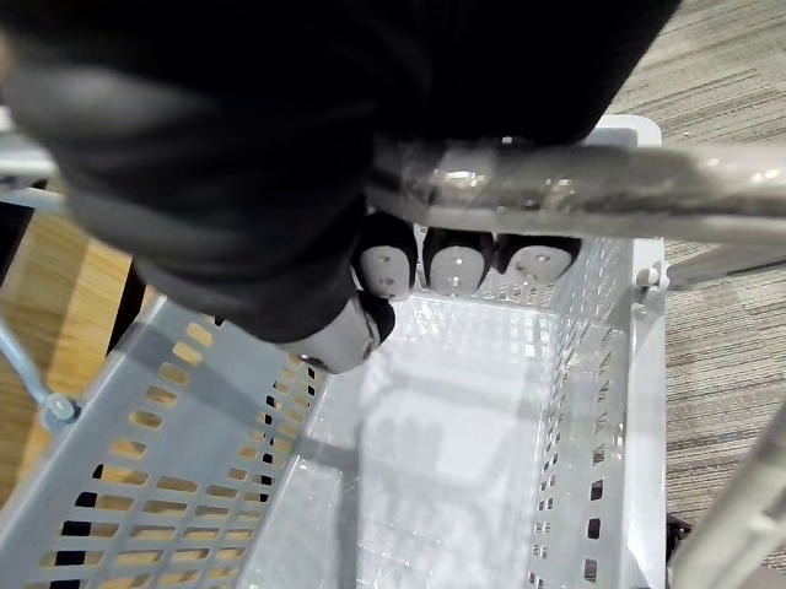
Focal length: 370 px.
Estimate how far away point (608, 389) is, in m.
0.177
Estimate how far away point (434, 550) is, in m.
0.301
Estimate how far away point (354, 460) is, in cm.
34.0
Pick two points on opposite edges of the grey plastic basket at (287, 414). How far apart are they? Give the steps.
Real size ≈ 25.9 cm
Endpoints: (82, 414), (663, 414)
Apparent size = 663 - 82 = 581 px
